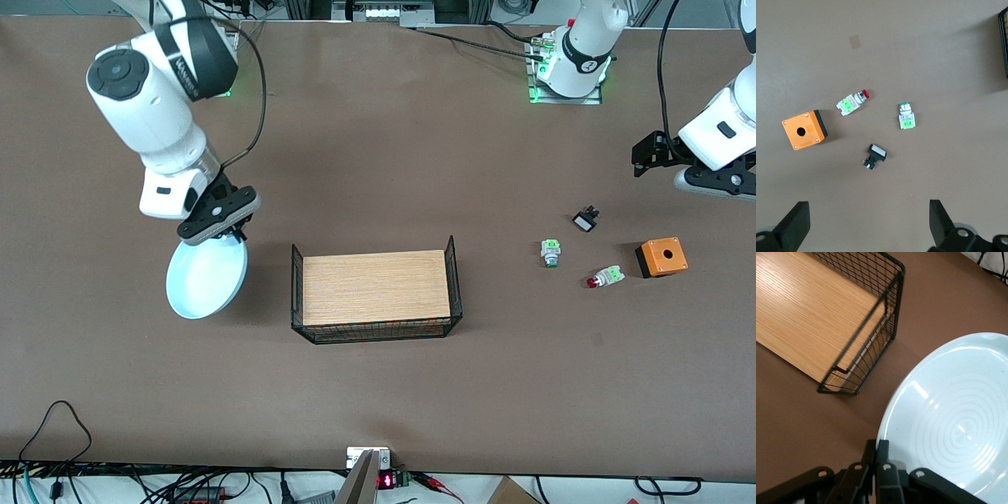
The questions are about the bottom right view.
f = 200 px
- camera range to point (x=802, y=292) (millimetres): 404
- closer to viewer point (x=790, y=314) vs point (x=937, y=440): point (x=937, y=440)
- point (x=980, y=315) minus the plate located at (x=975, y=420) depth (millimetres): 264
- point-to-point distance the plate located at (x=975, y=420)–point (x=980, y=315) (millimetres): 350
- point (x=974, y=465) compared to point (x=783, y=420), nearer: point (x=974, y=465)
- distance camera to point (x=777, y=337) (millimetres): 406
- Distance (point (x=937, y=440), point (x=777, y=337)) (millimetres): 365
